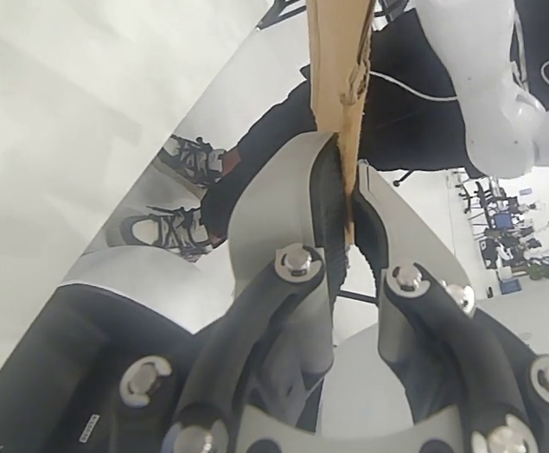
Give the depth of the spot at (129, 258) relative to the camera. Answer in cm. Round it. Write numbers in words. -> seventy-five centimetres
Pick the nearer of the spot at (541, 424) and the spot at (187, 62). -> the spot at (541, 424)
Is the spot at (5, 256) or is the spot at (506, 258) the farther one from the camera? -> the spot at (506, 258)
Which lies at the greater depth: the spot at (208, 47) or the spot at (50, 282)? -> the spot at (208, 47)
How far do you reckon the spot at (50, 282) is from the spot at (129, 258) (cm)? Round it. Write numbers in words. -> fifty-one centimetres
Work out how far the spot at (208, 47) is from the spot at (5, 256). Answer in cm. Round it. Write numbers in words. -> twenty-eight centimetres
